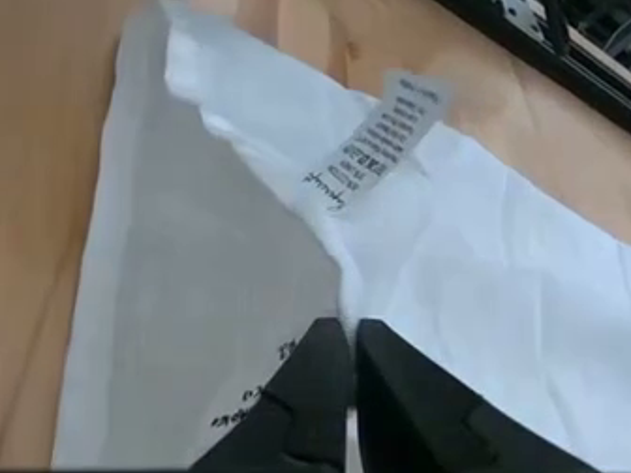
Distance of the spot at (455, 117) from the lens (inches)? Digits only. 15.7
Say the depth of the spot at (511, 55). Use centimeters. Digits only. 53.5
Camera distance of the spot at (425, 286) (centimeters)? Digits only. 26.8
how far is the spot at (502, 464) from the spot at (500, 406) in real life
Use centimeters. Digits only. 20.6
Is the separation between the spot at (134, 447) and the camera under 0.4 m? yes
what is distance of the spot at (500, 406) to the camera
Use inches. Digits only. 9.9
